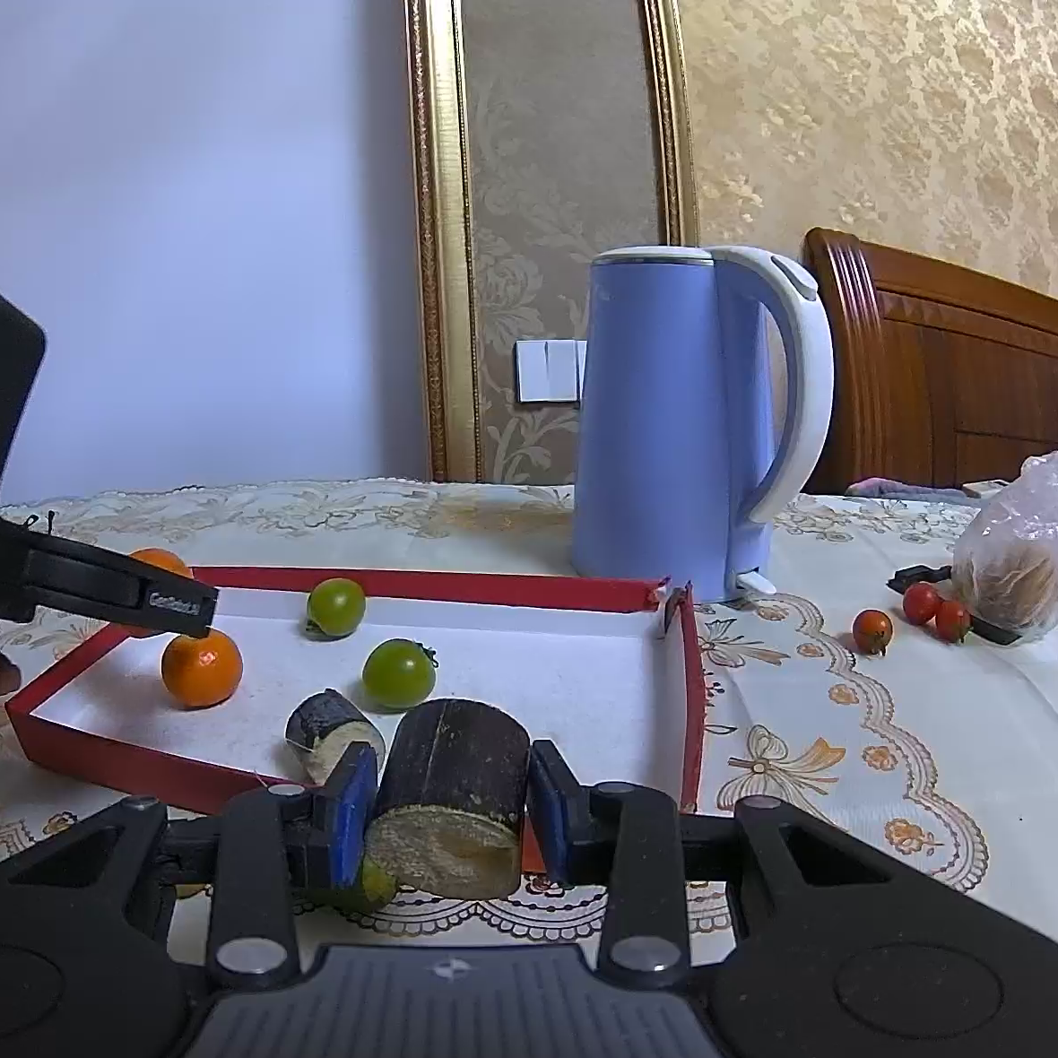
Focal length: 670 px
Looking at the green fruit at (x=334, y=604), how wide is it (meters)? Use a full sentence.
The true width of the green fruit at (x=334, y=604) is 0.034 metres.
